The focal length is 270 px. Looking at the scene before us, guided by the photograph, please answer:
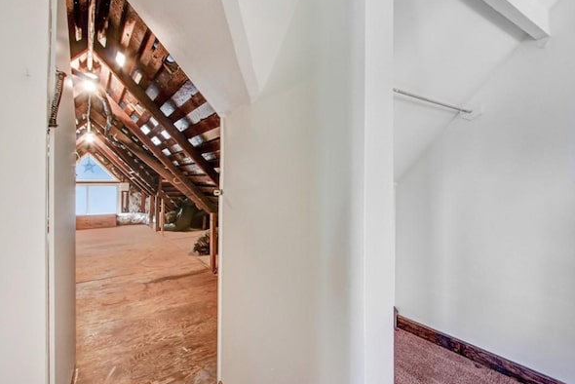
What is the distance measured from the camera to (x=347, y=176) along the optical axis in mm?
670

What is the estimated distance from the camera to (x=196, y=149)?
2.57m

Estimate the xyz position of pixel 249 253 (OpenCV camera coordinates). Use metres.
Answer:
(-0.16, 0.26, 1.11)

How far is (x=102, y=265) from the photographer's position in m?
3.55

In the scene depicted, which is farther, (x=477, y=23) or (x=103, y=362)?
(x=103, y=362)

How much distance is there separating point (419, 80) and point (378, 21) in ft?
2.60

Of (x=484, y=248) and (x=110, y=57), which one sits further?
(x=110, y=57)

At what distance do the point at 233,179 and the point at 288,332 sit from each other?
2.24ft

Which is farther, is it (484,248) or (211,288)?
(211,288)

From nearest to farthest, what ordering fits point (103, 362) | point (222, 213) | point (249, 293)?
1. point (249, 293)
2. point (222, 213)
3. point (103, 362)

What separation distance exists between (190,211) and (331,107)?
24.0 feet

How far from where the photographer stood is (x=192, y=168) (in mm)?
3223

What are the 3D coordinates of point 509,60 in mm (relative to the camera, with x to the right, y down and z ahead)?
(1193, -707, 1508)

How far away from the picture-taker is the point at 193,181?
3.56 m

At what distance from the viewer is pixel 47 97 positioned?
0.73 metres

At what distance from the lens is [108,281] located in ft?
9.74

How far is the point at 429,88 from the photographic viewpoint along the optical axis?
144 centimetres

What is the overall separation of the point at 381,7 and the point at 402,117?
924 millimetres

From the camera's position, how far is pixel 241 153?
1.17 meters

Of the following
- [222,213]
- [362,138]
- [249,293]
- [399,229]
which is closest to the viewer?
[362,138]

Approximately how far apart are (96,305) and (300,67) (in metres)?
2.71

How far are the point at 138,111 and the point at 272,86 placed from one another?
8.99ft

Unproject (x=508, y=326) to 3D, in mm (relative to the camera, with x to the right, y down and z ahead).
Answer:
(1241, 762, 1561)
